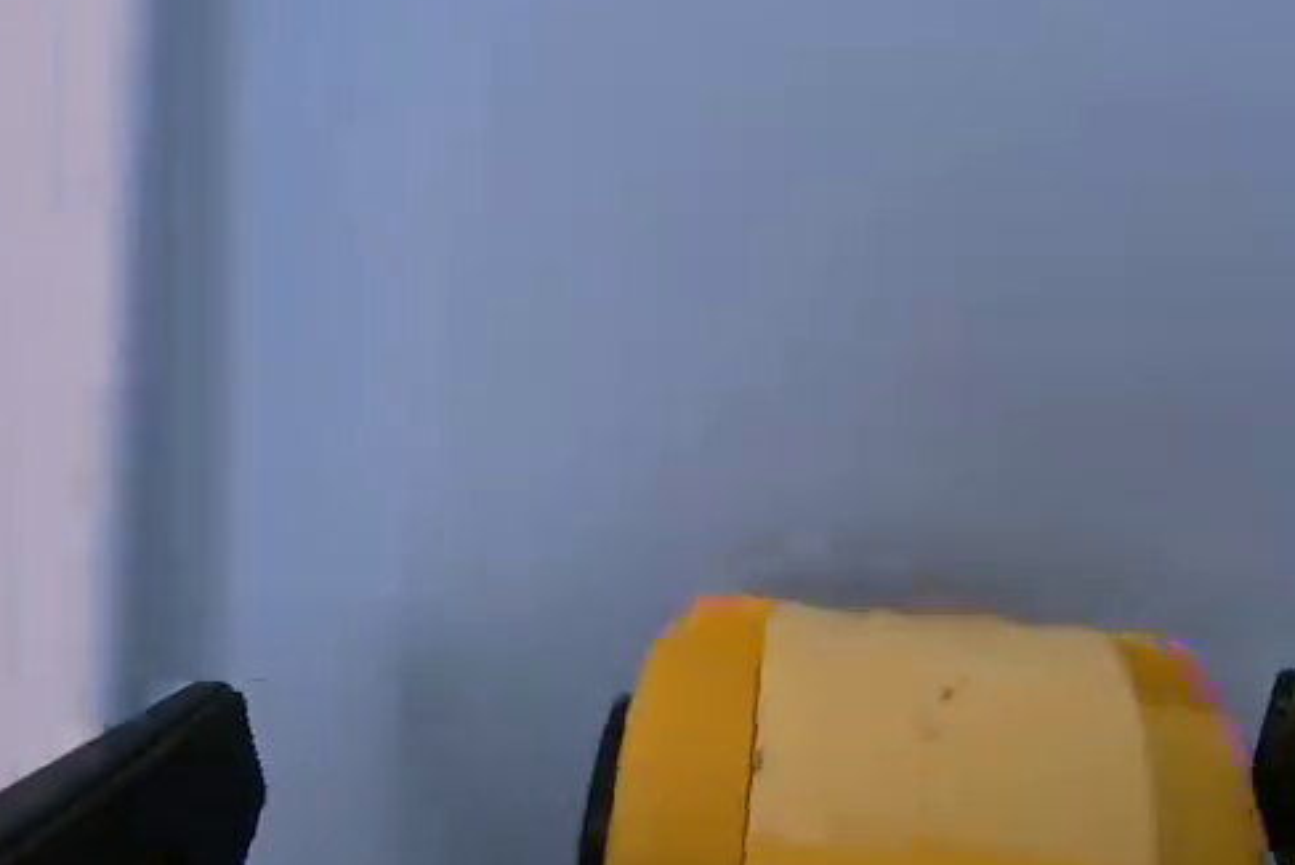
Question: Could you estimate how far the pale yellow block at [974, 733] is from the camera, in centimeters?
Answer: 8.1

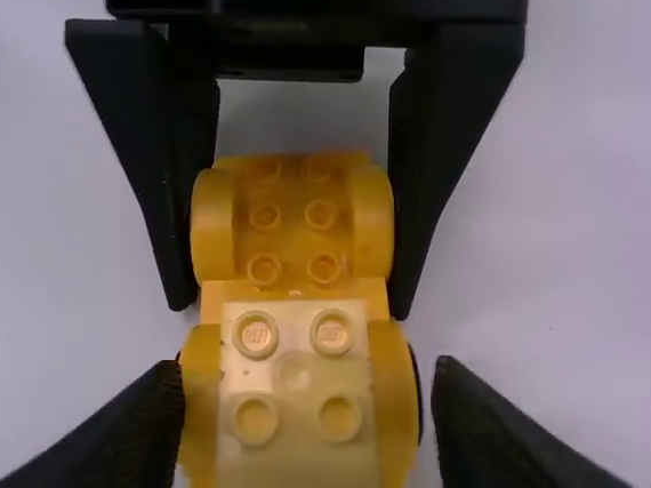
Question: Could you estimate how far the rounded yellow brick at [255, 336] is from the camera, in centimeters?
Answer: 10.4

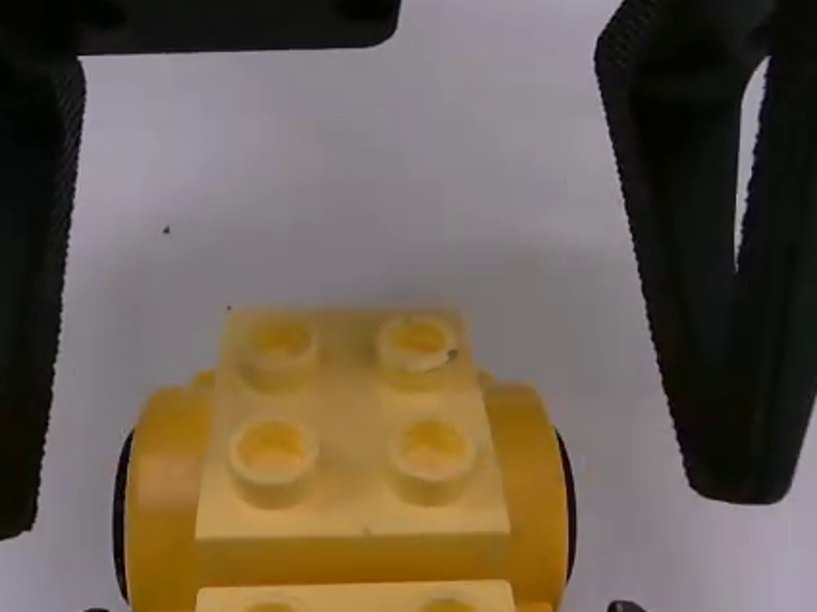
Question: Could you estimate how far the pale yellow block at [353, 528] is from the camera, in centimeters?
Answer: 7.9

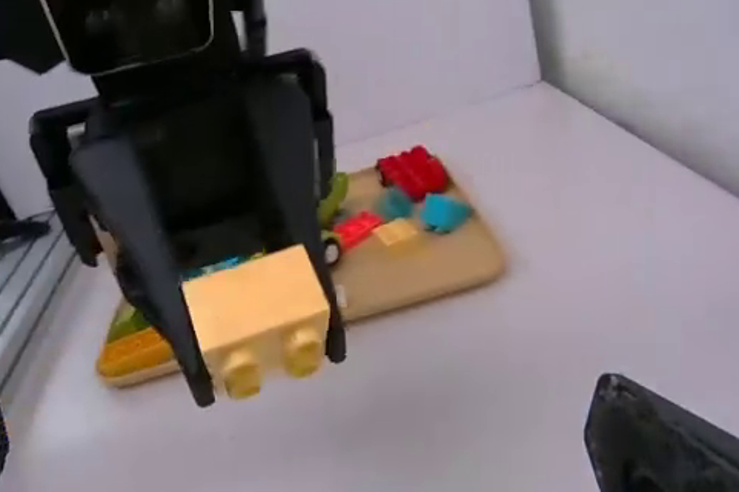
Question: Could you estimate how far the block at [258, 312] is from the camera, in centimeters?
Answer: 14.2

